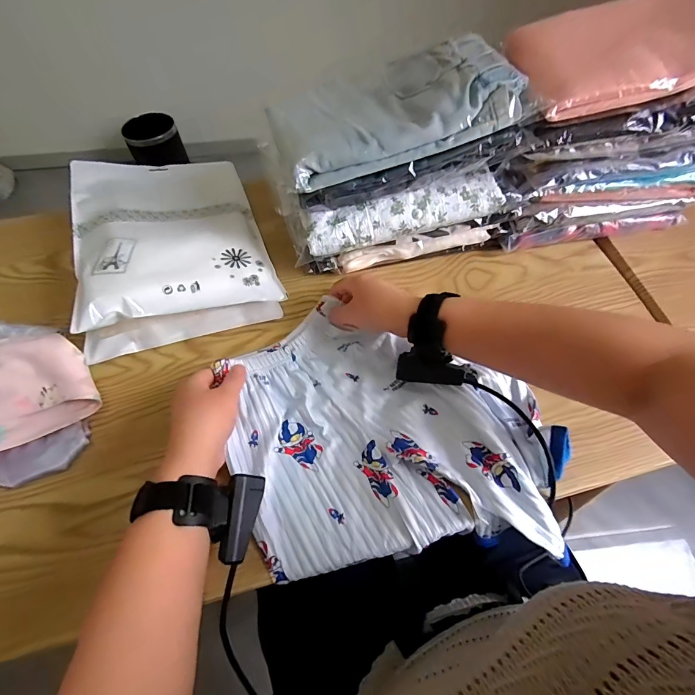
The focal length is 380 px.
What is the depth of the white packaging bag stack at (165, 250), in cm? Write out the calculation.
Edge pixels: (75, 293), (287, 293)
Physical span ~ 28.9 cm
Span in pixels = 287 - 75 = 212 px
Distance from the camera = focal length * physical span / span in pixels = 380 * 28.9 / 212 = 51.8 cm
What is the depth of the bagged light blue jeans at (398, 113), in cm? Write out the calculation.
Edge pixels: (280, 166), (527, 78)
Physical span ~ 30.1 cm
Span in pixels = sqrt((527 - 280)**2 + (166 - 78)**2) = 262 px
Distance from the camera = focal length * physical span / span in pixels = 380 * 30.1 / 262 = 43.7 cm
